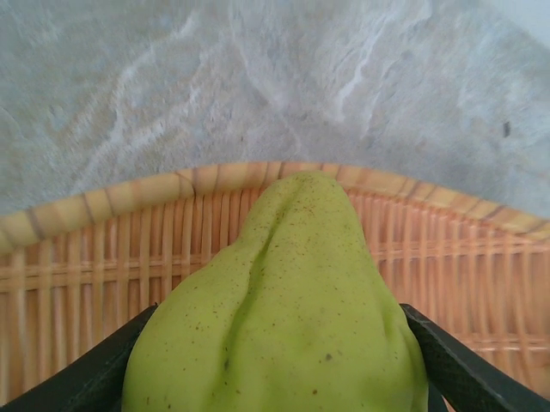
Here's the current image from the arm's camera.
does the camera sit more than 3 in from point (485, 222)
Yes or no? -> Yes.
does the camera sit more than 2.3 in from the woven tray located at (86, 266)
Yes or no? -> Yes.
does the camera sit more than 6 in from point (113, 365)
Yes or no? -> No.
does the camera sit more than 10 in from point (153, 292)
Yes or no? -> No.
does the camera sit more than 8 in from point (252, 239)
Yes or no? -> No.
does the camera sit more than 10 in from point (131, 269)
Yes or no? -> No.
